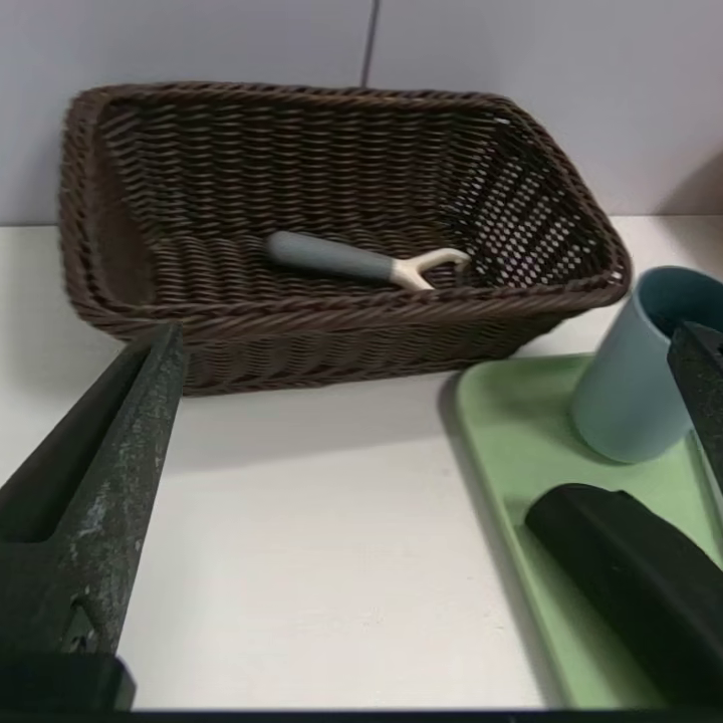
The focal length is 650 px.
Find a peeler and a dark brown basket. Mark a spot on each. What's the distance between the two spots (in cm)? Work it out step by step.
Peeler: pixel (297, 249), depth: about 42.4 cm
Dark brown basket: pixel (208, 164), depth: about 42.0 cm
Difference across the image: about 8.0 cm
Depth difference = 42.4 - 42.0 = 0.4 cm
Straight-line distance = sqrt(difference across the image^2 + depth difference^2) = sqrt(8.0^2 + 0.4^2) = 8.0 cm
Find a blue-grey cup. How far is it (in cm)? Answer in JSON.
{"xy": [632, 420], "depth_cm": 36.0}
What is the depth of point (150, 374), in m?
0.101
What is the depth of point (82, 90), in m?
0.377
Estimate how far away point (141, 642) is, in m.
0.285
